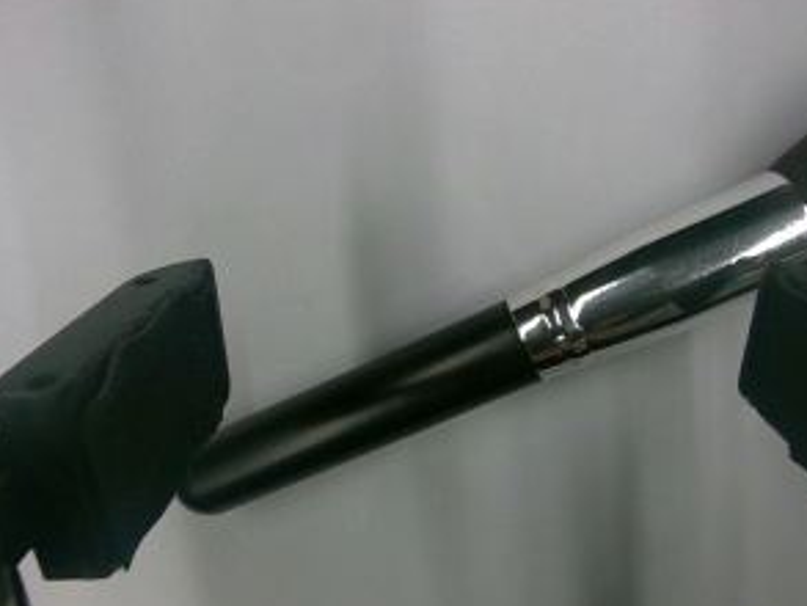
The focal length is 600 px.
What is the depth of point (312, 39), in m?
0.121
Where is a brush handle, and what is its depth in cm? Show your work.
Position in the image: (464, 367)
Edges: (333, 377), (366, 450)
Apparent size = √((366 - 333)² + (450 - 377)²) = 80 px
Real size ≈ 1.6 cm
Distance = focal length · real size / apparent size = 600 · 1.6 / 80 = 12.0 cm
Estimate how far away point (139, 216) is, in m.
0.131
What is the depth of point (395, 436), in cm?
11.9
